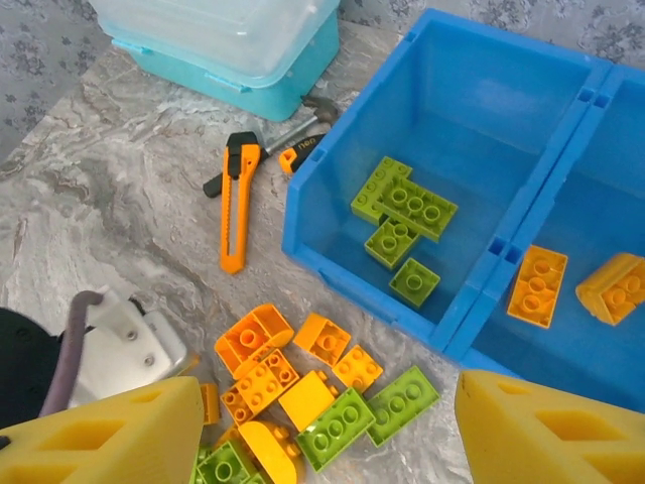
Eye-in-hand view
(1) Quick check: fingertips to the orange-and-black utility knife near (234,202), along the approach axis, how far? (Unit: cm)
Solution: 32.1 centimeters
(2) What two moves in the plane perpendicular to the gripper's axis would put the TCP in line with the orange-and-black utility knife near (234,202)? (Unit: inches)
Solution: 3.7 inches to the left / 2.6 inches down
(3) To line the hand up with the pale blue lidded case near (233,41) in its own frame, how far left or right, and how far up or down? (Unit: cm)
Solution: 8.4 centimeters to the left / 8.6 centimeters up
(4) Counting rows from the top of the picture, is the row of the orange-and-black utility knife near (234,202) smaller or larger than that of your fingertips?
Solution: smaller
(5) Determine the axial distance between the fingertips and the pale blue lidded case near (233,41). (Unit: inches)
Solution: 13.4 inches
